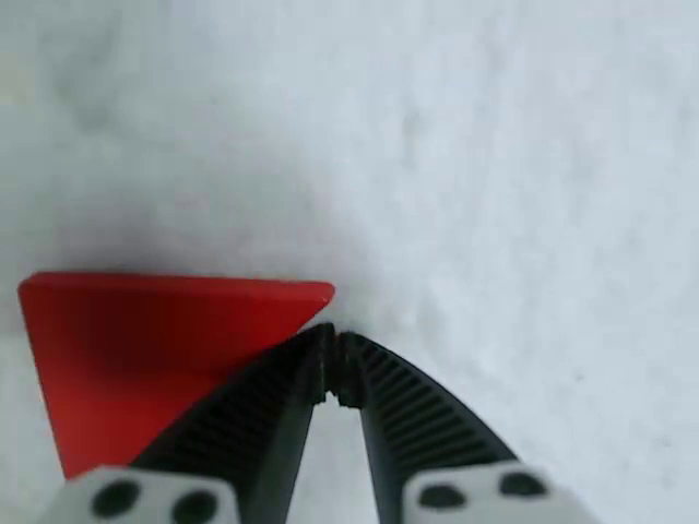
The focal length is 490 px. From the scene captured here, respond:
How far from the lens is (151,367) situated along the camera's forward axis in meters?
0.118

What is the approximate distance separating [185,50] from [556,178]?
3.13 inches

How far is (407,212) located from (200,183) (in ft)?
0.149

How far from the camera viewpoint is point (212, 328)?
0.373ft

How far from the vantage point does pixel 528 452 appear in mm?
130

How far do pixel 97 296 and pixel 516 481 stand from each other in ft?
0.304

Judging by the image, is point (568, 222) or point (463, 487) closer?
point (463, 487)

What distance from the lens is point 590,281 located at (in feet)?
0.367

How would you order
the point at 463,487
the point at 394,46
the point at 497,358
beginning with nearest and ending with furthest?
the point at 463,487
the point at 394,46
the point at 497,358

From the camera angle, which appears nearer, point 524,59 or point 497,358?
point 524,59

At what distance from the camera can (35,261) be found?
114 mm

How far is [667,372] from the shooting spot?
4.72 inches

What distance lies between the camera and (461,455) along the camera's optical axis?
0.276ft

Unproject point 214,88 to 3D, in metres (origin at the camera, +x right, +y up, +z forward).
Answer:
(-0.029, 0.035, 0.099)

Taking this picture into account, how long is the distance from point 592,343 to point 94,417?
124mm

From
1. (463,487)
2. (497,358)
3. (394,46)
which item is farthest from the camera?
(497,358)

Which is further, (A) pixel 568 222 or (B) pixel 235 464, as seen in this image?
(A) pixel 568 222

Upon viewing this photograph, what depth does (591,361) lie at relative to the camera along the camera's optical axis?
11.9cm

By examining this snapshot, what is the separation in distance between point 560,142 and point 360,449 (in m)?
0.090

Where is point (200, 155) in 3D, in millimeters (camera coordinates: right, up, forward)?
(-34, 23, 104)

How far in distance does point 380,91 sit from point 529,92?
1.16 inches

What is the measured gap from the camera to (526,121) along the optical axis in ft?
0.328

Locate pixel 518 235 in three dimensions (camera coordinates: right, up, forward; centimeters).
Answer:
(3.5, 0.6, 10.9)
